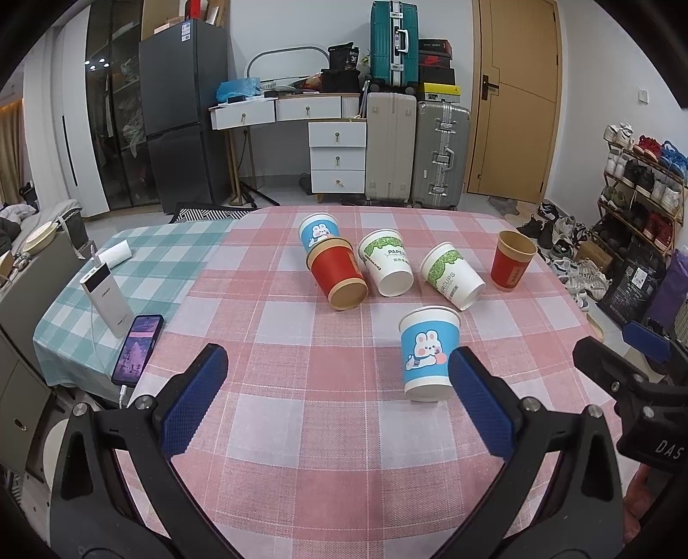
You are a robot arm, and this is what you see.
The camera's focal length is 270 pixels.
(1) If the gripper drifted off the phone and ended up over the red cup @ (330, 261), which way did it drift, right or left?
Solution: Right.
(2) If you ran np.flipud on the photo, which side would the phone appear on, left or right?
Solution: Left.
